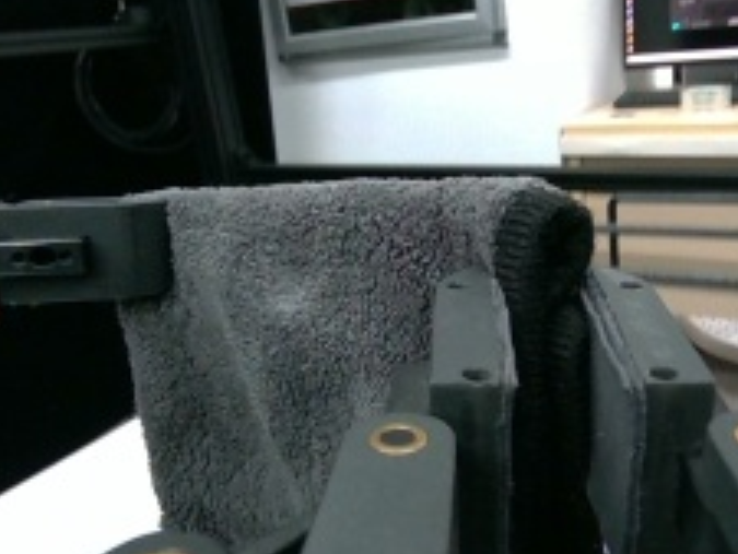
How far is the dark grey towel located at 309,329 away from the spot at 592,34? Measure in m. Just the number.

1.64

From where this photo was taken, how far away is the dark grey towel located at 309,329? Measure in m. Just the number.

0.14

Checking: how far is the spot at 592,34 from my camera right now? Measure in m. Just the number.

1.59

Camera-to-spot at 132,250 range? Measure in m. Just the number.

0.19

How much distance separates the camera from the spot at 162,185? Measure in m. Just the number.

1.76

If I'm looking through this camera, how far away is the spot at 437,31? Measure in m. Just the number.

1.56

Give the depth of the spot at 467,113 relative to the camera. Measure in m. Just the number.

1.59

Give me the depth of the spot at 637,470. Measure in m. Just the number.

0.07

